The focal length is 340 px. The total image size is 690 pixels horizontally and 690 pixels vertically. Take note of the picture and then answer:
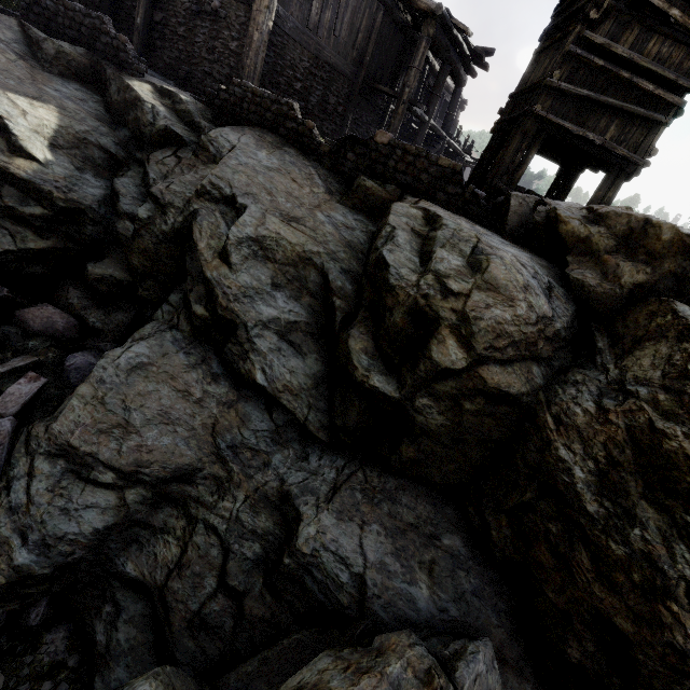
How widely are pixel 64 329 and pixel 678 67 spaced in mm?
16107

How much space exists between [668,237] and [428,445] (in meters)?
3.75

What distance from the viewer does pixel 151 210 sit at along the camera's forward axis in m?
6.55

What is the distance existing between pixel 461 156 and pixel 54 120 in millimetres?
18373

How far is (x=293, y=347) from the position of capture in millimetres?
5402

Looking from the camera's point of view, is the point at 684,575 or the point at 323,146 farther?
the point at 323,146

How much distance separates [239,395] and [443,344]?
3.17 metres

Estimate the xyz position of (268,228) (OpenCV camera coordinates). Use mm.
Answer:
(-1275, -1963, 5789)

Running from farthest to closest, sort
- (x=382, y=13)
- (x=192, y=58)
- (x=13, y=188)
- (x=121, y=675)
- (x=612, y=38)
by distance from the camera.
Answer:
(x=382, y=13) > (x=192, y=58) > (x=612, y=38) > (x=13, y=188) > (x=121, y=675)

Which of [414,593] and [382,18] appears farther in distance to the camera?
[382,18]

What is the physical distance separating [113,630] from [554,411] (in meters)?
5.70

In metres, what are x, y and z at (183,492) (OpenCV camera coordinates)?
(-2.15, 1.96, 4.59)

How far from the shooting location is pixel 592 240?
4.56m

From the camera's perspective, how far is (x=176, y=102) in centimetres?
782

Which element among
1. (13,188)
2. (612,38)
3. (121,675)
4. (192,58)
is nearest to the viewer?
(121,675)

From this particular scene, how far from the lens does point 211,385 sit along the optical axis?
17.3 feet

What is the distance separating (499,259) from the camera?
4.13 m

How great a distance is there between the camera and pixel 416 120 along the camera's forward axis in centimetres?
1789

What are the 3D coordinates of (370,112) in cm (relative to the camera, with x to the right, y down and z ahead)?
(108, -986, 1465)

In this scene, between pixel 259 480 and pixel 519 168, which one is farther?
pixel 519 168

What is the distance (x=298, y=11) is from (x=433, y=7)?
477 centimetres

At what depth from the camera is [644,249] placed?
4.23 metres

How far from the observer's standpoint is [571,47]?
9070 millimetres
